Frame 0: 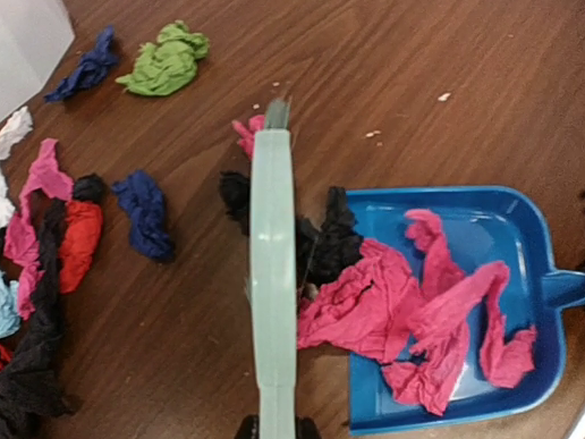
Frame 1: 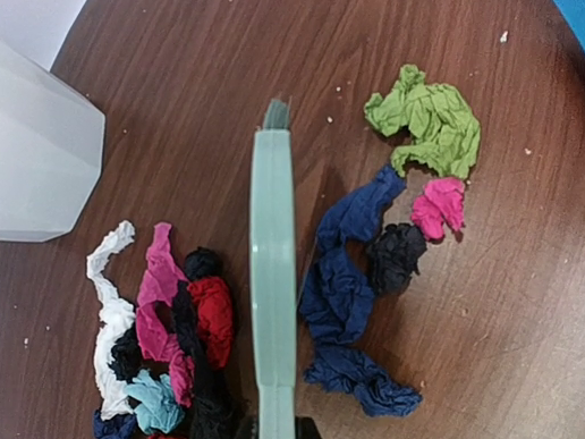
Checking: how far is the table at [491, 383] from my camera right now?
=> 6.5 inches.
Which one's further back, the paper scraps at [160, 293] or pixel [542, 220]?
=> The paper scraps at [160, 293].
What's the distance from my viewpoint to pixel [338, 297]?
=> 7.6 inches.
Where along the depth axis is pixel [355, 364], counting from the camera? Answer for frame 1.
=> 7.3 inches.
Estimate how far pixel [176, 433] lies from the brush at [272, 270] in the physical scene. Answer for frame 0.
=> 6.0 inches.
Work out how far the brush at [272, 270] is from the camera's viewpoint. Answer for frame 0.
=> 3.2 inches.
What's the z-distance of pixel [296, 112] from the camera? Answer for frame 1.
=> 9.5 inches.
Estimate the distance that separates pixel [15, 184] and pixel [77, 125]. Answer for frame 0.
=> 2.7 inches.
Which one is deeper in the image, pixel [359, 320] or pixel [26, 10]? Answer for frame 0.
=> Pixel [26, 10].
